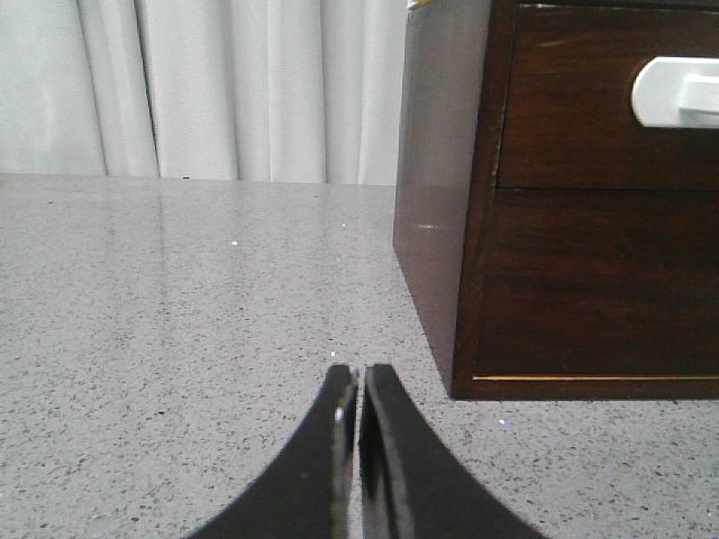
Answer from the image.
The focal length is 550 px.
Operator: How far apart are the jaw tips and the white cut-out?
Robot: Around 215 millimetres, I'd say.
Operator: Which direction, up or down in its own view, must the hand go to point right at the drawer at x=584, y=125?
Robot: Shift up, then it points at the drawer.
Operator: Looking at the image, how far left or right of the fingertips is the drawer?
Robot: Roughly 104 millimetres to the right.
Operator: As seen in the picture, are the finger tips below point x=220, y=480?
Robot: No.
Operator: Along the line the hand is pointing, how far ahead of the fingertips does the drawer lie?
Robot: Roughly 156 millimetres.
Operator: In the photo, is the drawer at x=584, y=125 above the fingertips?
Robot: Yes.
